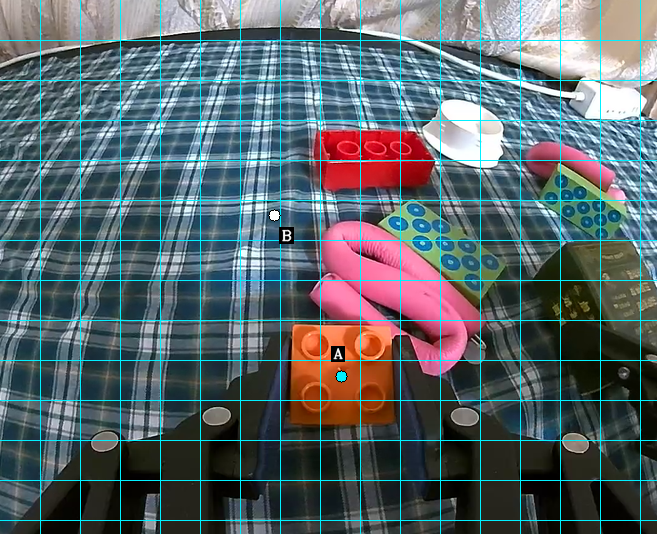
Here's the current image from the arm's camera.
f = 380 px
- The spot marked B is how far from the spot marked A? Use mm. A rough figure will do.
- 106 mm
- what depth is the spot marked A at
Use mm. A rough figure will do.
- 108 mm
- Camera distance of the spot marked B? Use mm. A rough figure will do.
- 192 mm
